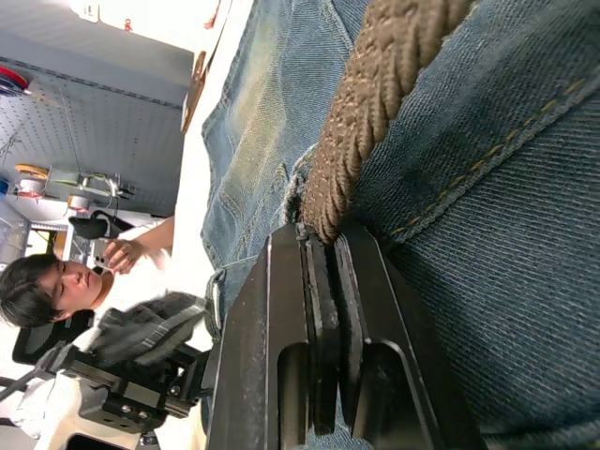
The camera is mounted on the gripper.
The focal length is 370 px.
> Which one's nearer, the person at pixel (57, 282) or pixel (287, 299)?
Pixel (287, 299).
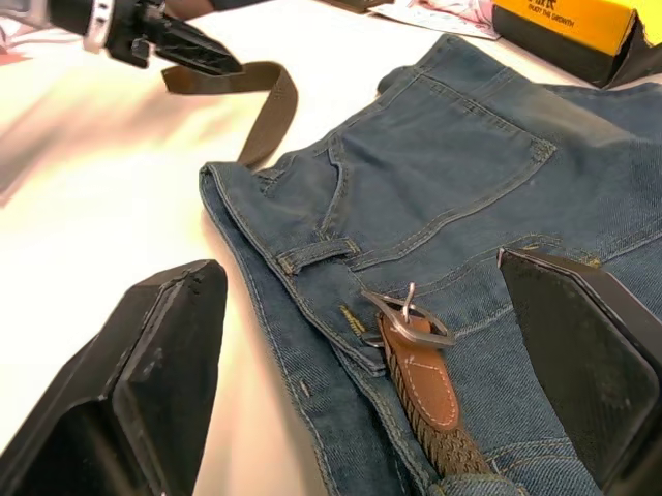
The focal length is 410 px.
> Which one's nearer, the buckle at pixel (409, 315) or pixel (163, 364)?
Pixel (163, 364).
